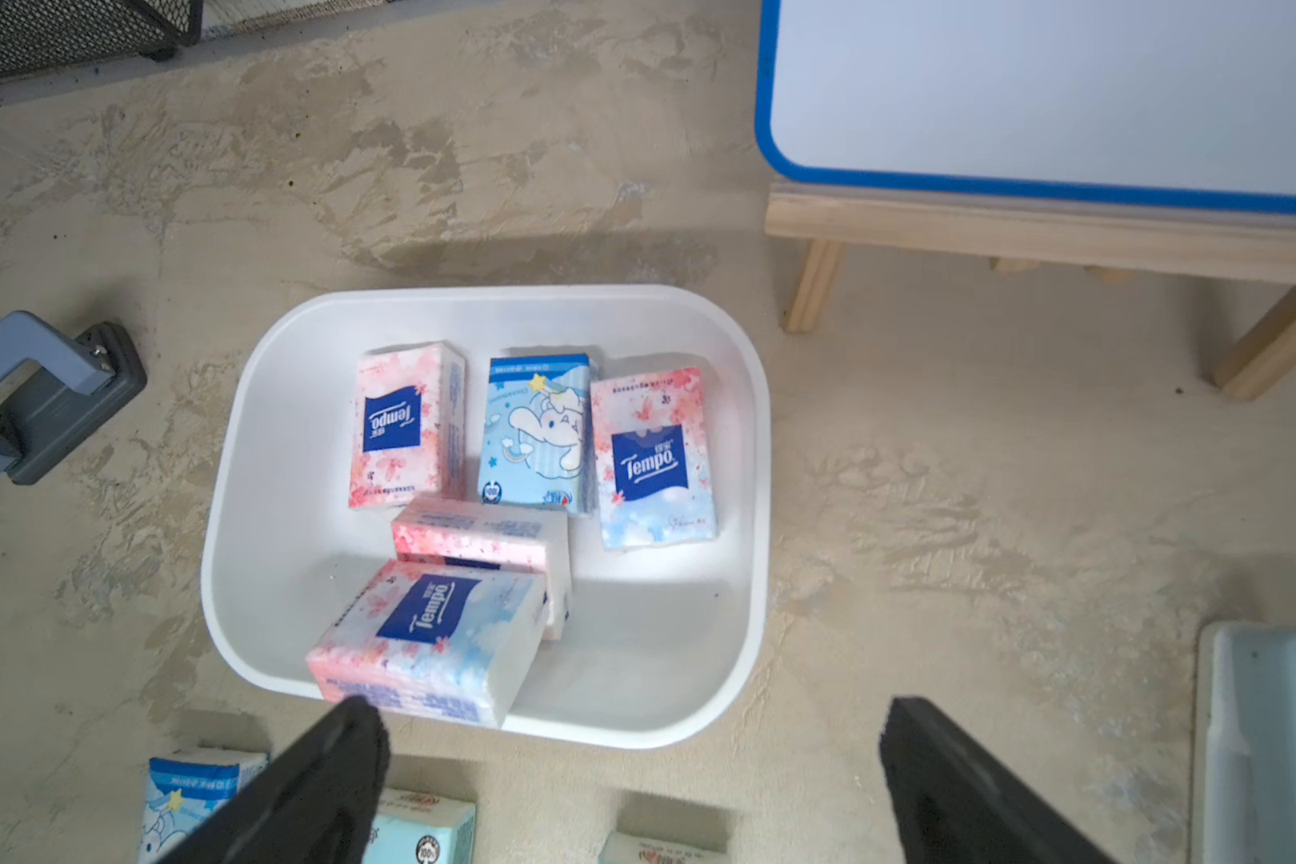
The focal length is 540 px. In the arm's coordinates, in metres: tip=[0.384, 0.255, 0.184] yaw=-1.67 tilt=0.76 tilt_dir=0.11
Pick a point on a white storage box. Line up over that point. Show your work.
White storage box: pixel (282, 535)
Going straight down, the gripper lands at: (704, 643)
Error right in the picture ≈ -0.211 m
Error up in the picture ≈ 0.045 m
Picture right, in the arm's axes = (cos(yaw), sin(yaw)) = (cos(-1.67), sin(-1.67)) = (-0.099, -0.995)
Picture up, in the arm's axes = (-sin(yaw), cos(yaw)) = (0.995, -0.099)
Move = error right * picture right + error up * picture up = -0.211 * (-0.099, -0.995) + 0.045 * (0.995, -0.099) = (0.066, 0.205) m
Goal = tip + move = (0.384, 0.255) + (0.066, 0.205) = (0.450, 0.460) m
Length of the move = sqrt(0.066^2 + 0.205^2) = 0.215 m
Lined up before the move (within 0.02 m)? 0.215 >= 0.02, so no
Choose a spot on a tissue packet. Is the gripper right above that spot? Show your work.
Tissue packet: pixel (650, 412)
Going straight down, the gripper lands at: (704, 643)
Error right in the picture ≈ -0.020 m
Error up in the picture ≈ 0.097 m
Picture right, in the arm's axes = (cos(yaw), sin(yaw)) = (cos(-1.67), sin(-1.67)) = (-0.099, -0.995)
Picture up, in the arm's axes = (-sin(yaw), cos(yaw)) = (0.995, -0.099)
Move = error right * picture right + error up * picture up = -0.020 * (-0.099, -0.995) + 0.097 * (0.995, -0.099) = (0.098, 0.010) m
Goal = tip + move = (0.384, 0.255) + (0.098, 0.010) = (0.482, 0.265) m
Length of the move = sqrt(0.098^2 + 0.010^2) = 0.099 m
Lined up (within 0.02 m)? 0.099 >= 0.02, so no
